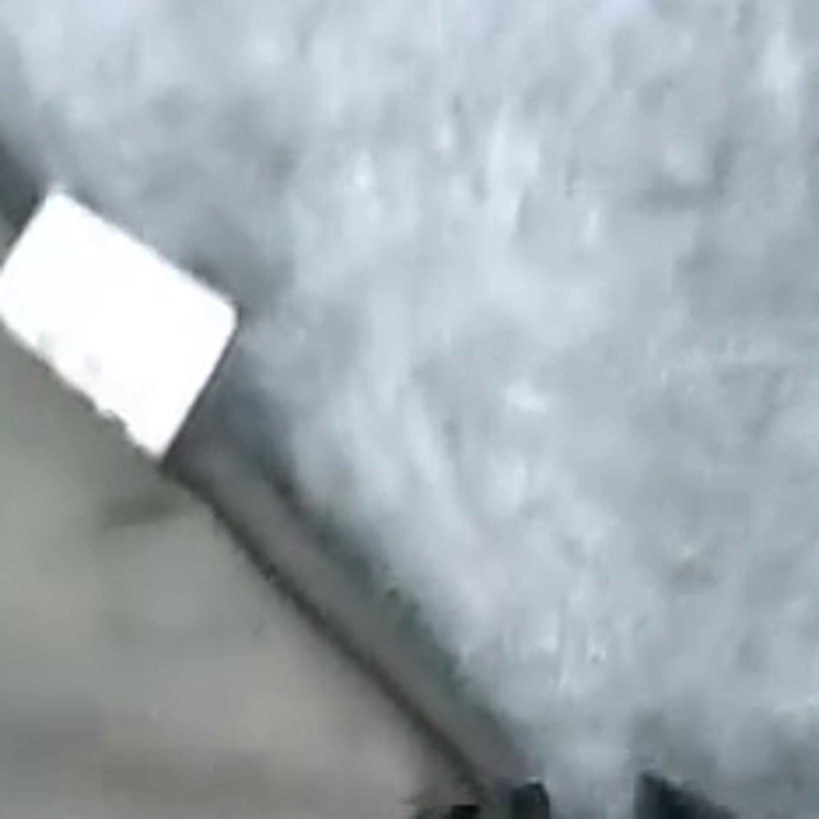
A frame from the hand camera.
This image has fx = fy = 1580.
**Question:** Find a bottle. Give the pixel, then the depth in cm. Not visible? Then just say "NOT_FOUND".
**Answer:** NOT_FOUND

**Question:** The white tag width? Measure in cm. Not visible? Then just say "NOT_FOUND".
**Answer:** Approx. 1.2 centimetres.

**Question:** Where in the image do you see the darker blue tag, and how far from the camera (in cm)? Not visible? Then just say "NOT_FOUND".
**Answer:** NOT_FOUND

